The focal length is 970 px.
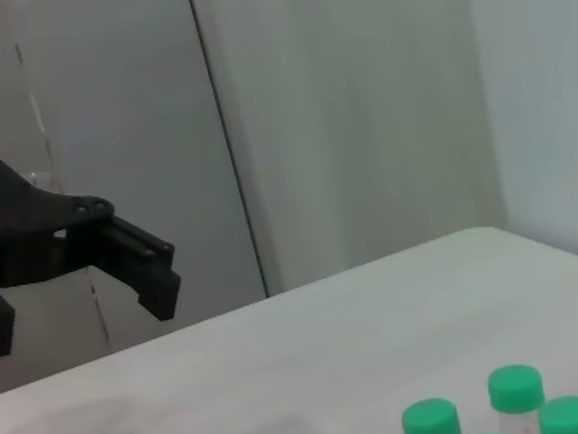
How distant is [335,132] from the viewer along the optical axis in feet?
4.767

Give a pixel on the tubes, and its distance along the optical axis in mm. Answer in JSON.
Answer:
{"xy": [514, 388], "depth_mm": 406}

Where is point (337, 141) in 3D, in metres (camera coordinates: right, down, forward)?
(0.072, -0.113, 1.457)

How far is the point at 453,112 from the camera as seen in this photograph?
1.140 m

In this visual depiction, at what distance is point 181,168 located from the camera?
1.853 meters

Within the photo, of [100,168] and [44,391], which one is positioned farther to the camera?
[100,168]

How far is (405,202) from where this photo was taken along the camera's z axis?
1.317 m

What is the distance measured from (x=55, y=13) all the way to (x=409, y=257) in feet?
3.574

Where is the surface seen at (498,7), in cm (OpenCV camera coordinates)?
(17.3, -17.4, 78.5)

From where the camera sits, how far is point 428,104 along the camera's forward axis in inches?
46.80

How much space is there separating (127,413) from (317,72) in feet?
2.721

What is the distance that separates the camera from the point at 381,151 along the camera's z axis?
1334 mm

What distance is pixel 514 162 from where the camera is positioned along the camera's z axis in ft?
2.739

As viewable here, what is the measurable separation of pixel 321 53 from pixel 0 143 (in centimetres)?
66.6

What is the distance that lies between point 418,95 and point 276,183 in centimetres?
56.6

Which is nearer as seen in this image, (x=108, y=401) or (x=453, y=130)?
(x=108, y=401)

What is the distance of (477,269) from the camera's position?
818mm

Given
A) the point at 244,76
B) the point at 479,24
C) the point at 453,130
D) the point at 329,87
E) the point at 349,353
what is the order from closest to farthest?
the point at 349,353 < the point at 479,24 < the point at 453,130 < the point at 329,87 < the point at 244,76
